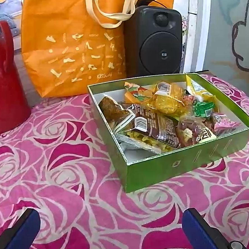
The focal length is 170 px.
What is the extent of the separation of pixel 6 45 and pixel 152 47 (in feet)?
1.03

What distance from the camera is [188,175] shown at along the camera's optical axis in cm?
25.4

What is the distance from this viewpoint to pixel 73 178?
0.803 feet

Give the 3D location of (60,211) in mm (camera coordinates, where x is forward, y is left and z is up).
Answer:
(197, 85, -113)

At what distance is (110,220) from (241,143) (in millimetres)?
279

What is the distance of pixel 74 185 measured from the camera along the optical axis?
23.3 centimetres

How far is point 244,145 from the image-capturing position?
29.5 cm

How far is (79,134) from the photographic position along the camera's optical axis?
32.8 cm

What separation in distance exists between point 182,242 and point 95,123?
273 millimetres

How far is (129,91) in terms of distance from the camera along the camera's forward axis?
32.0cm

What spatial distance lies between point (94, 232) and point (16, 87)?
1.188 ft

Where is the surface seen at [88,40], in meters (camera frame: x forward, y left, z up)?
(0.389, 0.083, 0.211)

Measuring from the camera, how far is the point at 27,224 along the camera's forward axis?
0.07 meters

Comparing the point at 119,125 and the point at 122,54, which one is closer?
the point at 119,125

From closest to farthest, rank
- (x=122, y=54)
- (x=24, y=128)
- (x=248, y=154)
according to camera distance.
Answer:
(x=248, y=154)
(x=24, y=128)
(x=122, y=54)

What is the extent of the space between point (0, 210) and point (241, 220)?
0.36 m

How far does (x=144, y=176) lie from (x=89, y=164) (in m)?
0.10

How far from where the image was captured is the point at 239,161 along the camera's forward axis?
278 millimetres

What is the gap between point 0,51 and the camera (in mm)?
288

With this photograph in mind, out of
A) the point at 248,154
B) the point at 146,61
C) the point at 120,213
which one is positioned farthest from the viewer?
the point at 146,61

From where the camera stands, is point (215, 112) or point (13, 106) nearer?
point (215, 112)

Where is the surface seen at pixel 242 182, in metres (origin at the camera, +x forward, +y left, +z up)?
(0.235, -0.205, -0.086)

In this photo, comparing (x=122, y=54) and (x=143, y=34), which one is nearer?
(x=143, y=34)
